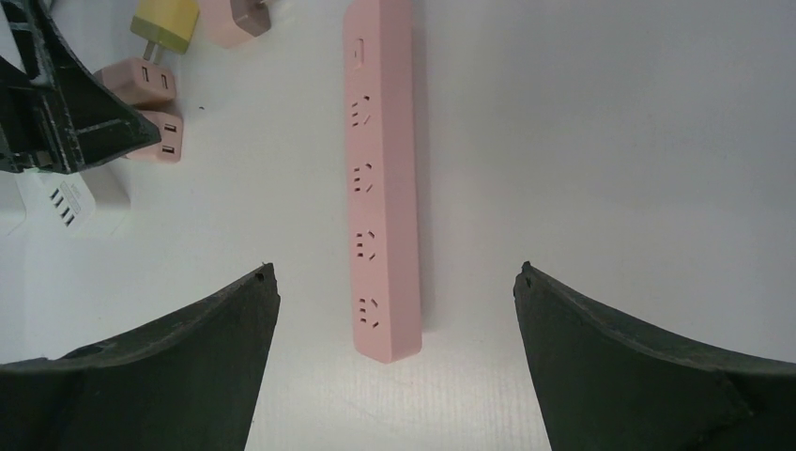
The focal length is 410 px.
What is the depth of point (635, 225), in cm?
23.3
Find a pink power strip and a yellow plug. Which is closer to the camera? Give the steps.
Pink power strip: at (376, 27), depth ≈ 25.3 cm
Yellow plug: at (164, 19), depth ≈ 31.9 cm
Depths: 25.3 < 31.9
Closer: pink power strip
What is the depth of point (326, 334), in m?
0.302
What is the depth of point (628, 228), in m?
0.235
